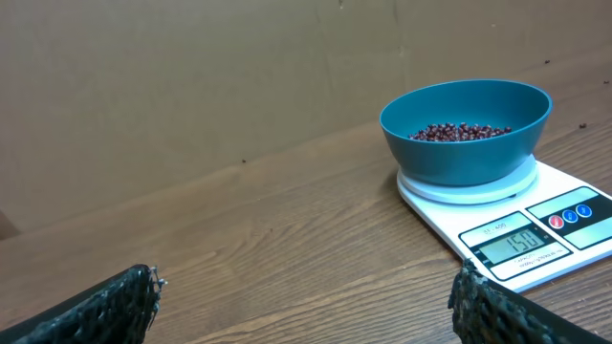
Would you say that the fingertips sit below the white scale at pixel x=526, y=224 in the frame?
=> yes
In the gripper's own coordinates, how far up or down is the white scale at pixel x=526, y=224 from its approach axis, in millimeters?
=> 93 mm down
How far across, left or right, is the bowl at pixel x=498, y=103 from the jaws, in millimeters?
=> 231 mm to the right
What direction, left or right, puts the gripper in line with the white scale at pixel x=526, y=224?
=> right
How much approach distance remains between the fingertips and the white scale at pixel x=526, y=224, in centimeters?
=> 16.2 cm
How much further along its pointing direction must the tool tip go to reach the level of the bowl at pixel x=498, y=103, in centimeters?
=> 30.1 cm
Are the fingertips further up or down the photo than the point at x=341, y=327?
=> up
